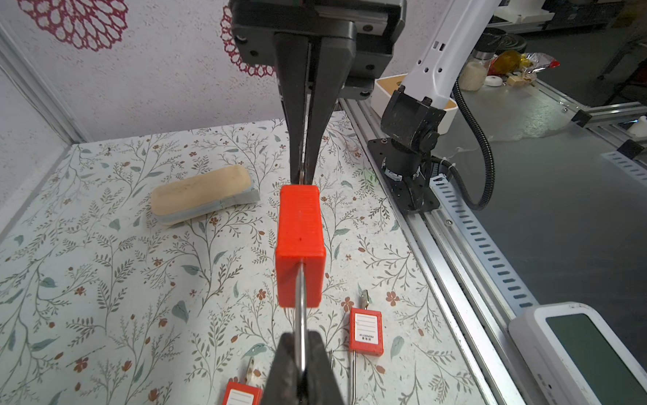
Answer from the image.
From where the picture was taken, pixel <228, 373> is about 29 cm away.
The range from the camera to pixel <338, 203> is 46 cm.
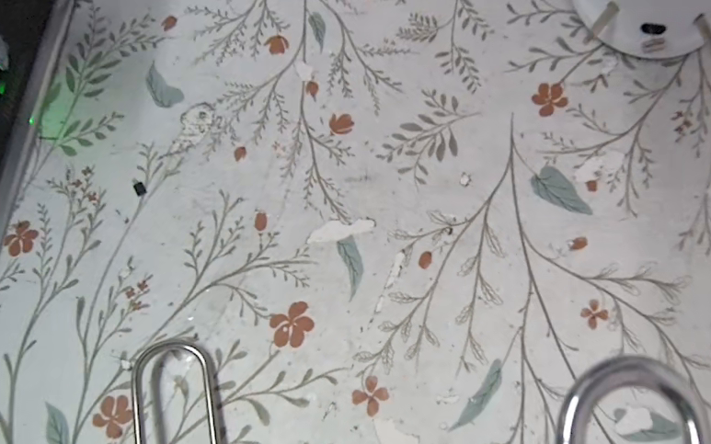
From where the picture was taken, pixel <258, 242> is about 30 cm away.
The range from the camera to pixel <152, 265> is 30 cm.
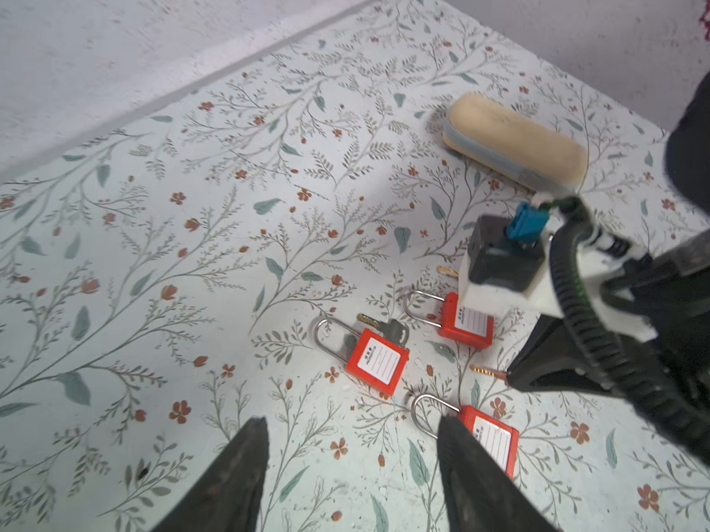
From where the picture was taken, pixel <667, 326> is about 15 cm away.
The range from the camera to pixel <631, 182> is 40 cm.
